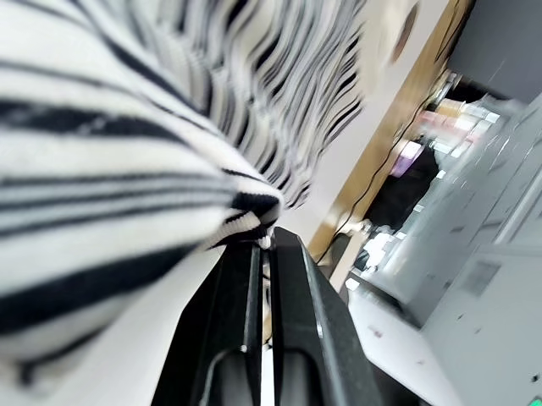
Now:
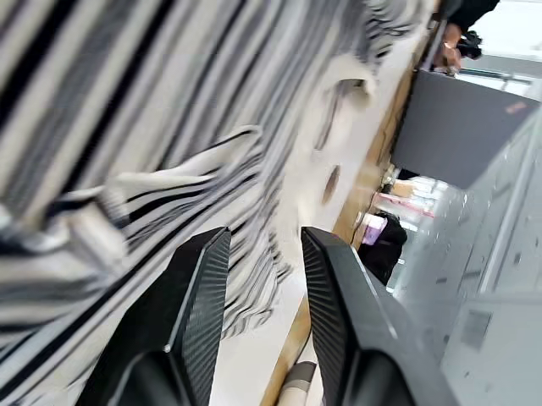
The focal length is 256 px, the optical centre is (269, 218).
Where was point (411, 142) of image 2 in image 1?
[475, 46]
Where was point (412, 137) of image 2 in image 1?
[477, 39]
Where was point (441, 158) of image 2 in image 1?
[506, 70]
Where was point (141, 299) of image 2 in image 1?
on the gripper
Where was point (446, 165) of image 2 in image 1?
[509, 79]
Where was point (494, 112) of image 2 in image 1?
out of view
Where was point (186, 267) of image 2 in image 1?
on the gripper
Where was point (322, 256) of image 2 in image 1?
on the gripper
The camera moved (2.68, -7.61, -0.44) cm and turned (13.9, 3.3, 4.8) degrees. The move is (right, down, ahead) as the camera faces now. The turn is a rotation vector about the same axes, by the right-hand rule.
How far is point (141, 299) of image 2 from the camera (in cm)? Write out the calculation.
In image 1: it moves with the camera, so can't triangulate
Estimated depth ≈ 6.2 cm
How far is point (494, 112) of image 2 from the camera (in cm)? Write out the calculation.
In image 1: out of view, so can't triangulate
Estimated depth ≈ 53.6 cm
